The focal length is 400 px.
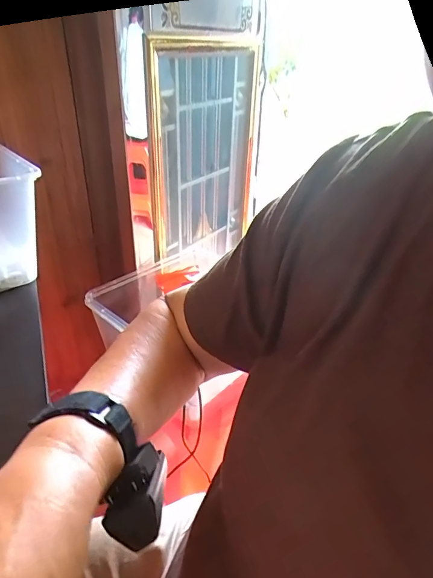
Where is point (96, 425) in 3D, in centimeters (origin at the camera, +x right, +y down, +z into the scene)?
(-7.4, 8.4, 24.5)

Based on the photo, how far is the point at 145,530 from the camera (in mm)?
236

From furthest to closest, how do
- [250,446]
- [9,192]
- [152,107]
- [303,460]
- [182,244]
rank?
1. [182,244]
2. [152,107]
3. [9,192]
4. [250,446]
5. [303,460]

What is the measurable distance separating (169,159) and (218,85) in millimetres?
215

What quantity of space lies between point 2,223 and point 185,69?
1.509 ft

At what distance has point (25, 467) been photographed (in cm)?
21.2

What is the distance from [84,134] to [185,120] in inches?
8.20

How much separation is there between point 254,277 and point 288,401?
9.1 centimetres

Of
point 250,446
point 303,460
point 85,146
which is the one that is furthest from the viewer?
point 85,146

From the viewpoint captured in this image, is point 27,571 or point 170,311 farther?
point 170,311

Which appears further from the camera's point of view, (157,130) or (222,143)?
(222,143)

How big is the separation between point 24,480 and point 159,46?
671 millimetres

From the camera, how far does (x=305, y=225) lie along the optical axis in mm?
239

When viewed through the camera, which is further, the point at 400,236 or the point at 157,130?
the point at 157,130

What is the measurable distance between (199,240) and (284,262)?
0.76 m

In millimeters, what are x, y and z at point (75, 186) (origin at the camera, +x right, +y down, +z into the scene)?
(-371, -270, 1050)

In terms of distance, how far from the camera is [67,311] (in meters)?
0.90

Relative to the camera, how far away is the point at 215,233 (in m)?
1.05

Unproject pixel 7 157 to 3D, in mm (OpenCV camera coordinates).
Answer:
(-270, -170, 516)

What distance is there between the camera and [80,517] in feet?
0.65

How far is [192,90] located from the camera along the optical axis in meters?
0.79

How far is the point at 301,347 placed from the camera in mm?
231

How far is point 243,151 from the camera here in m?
1.01
